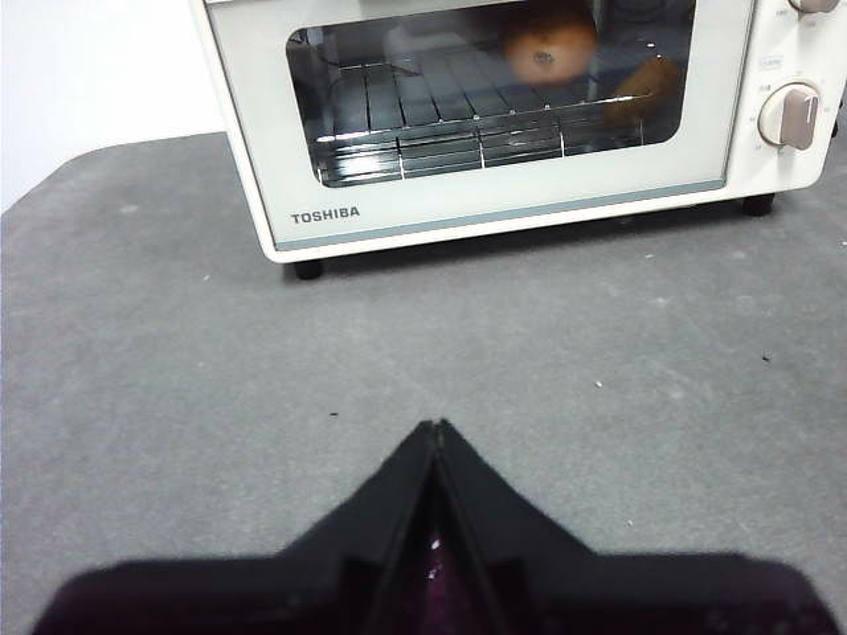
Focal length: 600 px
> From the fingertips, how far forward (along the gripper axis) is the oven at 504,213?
28.3 cm
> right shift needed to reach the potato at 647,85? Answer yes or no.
yes
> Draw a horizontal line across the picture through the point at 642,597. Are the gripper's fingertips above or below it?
above
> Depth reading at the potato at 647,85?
35.1 cm
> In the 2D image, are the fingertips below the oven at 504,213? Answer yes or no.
yes
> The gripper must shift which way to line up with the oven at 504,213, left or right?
right
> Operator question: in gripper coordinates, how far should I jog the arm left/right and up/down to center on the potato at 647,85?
12.4 cm to the right / 7.5 cm up
